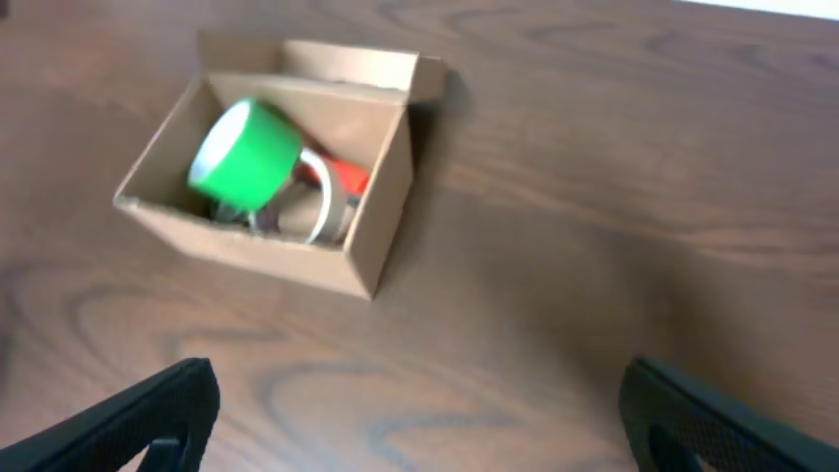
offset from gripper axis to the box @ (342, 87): left by 61 mm, up by 36 mm
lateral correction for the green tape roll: left
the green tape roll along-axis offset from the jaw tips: 260 mm
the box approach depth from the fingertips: 292 mm
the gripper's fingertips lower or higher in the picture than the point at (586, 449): higher
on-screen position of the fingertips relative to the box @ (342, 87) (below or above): below
